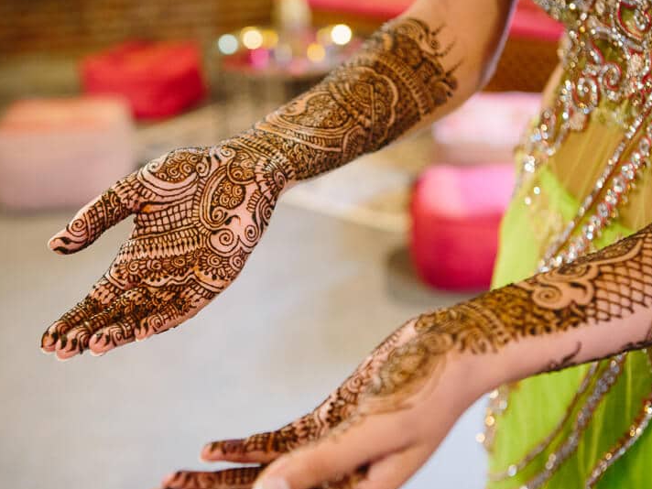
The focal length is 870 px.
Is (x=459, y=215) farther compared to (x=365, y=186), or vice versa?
(x=365, y=186)

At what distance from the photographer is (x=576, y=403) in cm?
78

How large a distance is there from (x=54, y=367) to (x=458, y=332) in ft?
6.68

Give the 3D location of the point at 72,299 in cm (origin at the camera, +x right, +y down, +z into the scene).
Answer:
(-80, 17, 272)

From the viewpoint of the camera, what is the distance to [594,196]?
780 millimetres

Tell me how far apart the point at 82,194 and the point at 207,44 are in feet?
9.26

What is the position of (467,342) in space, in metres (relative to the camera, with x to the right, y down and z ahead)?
(0.09, 0.06, 0.53)

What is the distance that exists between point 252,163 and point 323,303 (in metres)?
1.93

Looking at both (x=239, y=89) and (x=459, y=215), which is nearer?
(x=459, y=215)

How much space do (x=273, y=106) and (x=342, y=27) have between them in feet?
2.55

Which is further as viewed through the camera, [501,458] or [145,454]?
[145,454]

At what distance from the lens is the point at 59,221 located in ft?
11.0

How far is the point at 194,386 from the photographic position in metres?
2.26

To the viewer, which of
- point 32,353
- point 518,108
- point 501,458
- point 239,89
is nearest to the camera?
point 501,458

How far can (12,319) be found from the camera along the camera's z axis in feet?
8.63

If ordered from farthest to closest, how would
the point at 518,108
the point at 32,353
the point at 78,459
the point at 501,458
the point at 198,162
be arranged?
the point at 518,108, the point at 32,353, the point at 78,459, the point at 501,458, the point at 198,162

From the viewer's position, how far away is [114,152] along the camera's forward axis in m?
3.52

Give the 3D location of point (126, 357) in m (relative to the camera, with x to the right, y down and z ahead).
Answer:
(-0.56, 0.32, 2.41)

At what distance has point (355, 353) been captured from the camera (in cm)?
238

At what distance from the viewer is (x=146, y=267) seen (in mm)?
692

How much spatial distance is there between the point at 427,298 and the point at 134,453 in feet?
3.44

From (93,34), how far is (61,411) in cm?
432

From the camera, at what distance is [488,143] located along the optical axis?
309cm
